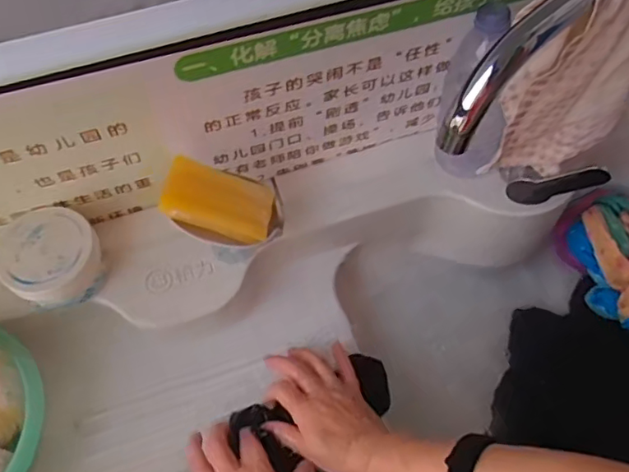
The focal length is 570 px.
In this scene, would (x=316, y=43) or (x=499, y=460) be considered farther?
(x=316, y=43)

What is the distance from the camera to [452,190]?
2.273ft

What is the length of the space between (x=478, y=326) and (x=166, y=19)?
52.4 cm

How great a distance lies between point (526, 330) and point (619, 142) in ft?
0.907

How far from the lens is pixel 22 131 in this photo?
0.505 metres

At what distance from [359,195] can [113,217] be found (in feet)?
0.943

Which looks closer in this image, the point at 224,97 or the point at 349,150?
the point at 224,97

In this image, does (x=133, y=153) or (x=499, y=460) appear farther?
(x=133, y=153)

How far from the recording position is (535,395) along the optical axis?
676mm

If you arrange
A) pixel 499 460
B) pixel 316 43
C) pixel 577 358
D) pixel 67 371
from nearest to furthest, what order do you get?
pixel 499 460, pixel 316 43, pixel 67 371, pixel 577 358

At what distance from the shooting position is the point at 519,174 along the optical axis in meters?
0.593

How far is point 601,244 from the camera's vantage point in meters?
0.732

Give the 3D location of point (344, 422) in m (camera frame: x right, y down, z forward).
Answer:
(0.026, 0.167, 0.517)

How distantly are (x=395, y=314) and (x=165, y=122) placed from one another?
0.357 meters

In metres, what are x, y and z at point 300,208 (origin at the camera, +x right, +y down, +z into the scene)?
(-0.016, -0.032, 0.670)

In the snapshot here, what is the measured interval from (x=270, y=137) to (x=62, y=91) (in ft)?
0.691

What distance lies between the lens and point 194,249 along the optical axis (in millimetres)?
623

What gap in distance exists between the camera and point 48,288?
0.554 m

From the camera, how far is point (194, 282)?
0.611m

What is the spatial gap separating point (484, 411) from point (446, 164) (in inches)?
11.73

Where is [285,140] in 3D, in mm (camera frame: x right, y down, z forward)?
(-32, -105, 631)

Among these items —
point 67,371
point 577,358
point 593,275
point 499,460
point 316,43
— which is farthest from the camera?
point 593,275

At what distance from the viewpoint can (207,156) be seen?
1.991ft
